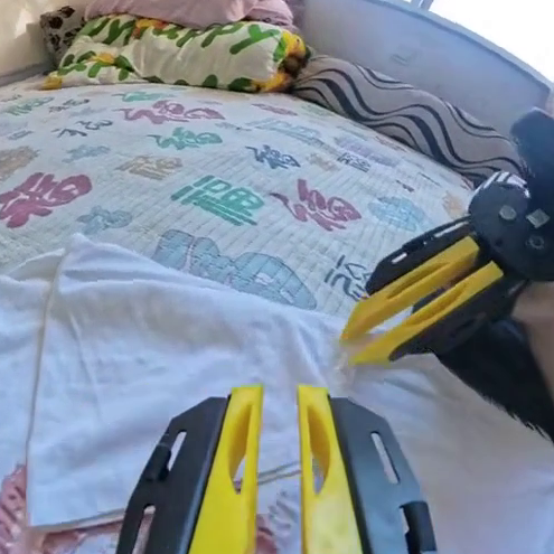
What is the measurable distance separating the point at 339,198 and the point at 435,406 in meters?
0.380

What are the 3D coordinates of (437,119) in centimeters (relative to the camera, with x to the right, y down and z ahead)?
(60.6, -66.7, 112.1)

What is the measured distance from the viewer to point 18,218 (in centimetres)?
33.8

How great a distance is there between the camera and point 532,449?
24.0 cm

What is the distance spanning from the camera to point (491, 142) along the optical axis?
41.34 inches

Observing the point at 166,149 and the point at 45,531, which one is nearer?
the point at 45,531

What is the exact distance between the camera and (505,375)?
28.3cm

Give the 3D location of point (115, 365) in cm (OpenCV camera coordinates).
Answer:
(-12.5, 6.1, 21.7)

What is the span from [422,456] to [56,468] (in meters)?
0.283

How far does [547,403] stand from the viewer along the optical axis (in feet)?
0.885

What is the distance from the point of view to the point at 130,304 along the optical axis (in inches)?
10.46

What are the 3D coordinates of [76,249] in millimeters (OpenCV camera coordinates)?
(-214, -43, 309)

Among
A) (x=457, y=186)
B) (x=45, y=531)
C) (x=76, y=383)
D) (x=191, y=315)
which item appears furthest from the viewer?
(x=457, y=186)

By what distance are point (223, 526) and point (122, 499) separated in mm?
139

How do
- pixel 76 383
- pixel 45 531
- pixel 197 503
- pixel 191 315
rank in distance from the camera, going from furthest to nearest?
pixel 191 315, pixel 76 383, pixel 45 531, pixel 197 503

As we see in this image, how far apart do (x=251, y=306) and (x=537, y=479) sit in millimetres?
357

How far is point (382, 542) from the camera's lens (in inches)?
1.94

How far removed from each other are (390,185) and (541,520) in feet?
2.164

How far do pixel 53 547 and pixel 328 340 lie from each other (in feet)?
0.899

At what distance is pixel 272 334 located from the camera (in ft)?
0.905

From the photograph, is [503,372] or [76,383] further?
[503,372]

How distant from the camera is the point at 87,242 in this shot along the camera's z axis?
12.57 inches

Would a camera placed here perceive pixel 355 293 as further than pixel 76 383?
Yes
